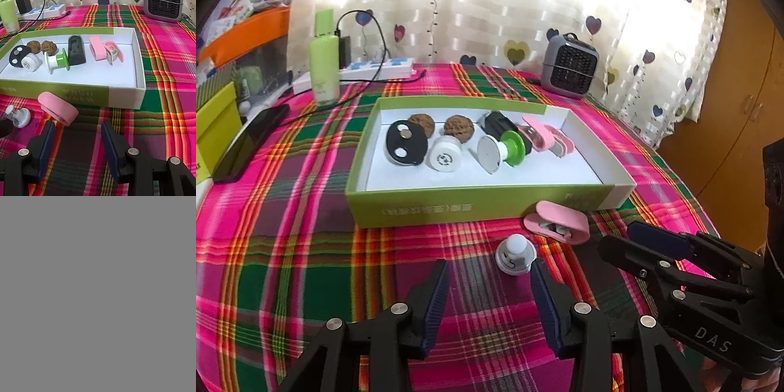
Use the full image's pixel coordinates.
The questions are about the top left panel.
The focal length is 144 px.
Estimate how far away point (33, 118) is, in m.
0.170
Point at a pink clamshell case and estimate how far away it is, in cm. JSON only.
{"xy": [58, 110], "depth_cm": 14.7}
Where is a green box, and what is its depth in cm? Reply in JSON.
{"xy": [25, 88], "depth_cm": 17.5}
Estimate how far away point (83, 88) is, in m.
0.149
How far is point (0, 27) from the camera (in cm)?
50.6
